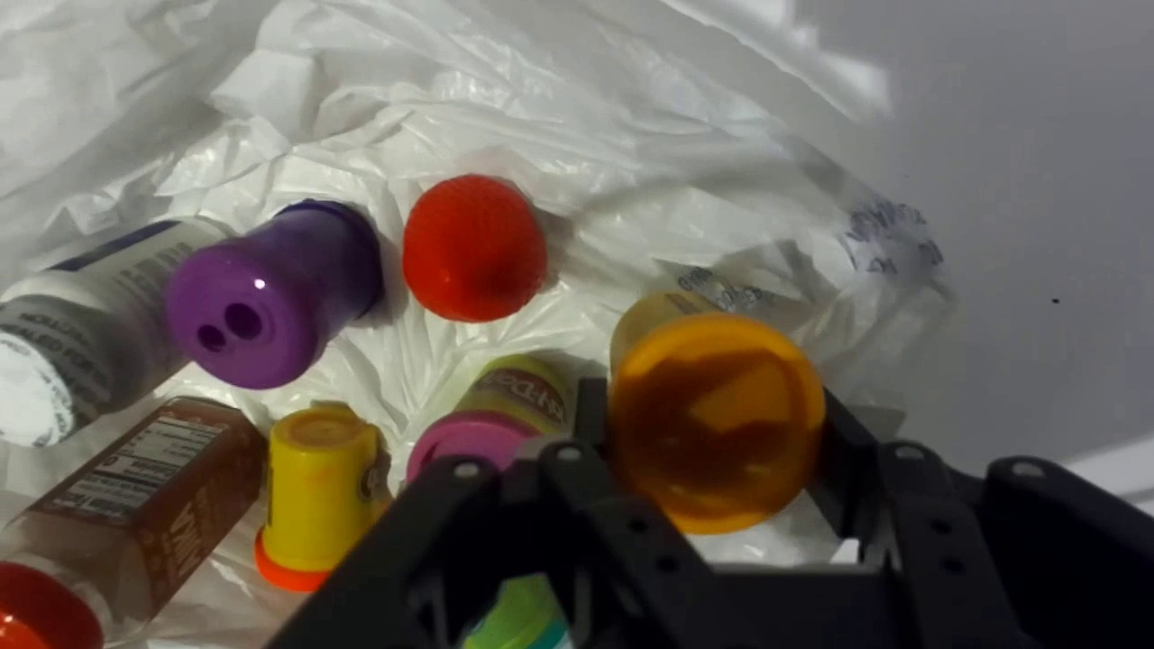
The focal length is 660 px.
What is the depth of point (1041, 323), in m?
0.212
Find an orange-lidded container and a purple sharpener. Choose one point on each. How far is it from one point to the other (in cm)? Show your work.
Orange-lidded container: pixel (717, 424), depth ~ 14.3 cm
Purple sharpener: pixel (270, 297), depth ~ 18.2 cm
Gap across the image ~ 11.8 cm
Depth gap = 18.2 - 14.3 = 3.9 cm
Total distance = sqrt(gap across the image**2 + depth gap**2) = sqrt(11.8**2 + 3.9**2) = 12.4 cm
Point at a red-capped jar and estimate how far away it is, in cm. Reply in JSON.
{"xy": [145, 515], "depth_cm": 22.1}
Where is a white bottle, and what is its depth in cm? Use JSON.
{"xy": [91, 325], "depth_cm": 18.2}
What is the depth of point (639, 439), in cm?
14.3
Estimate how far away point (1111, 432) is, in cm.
22.5
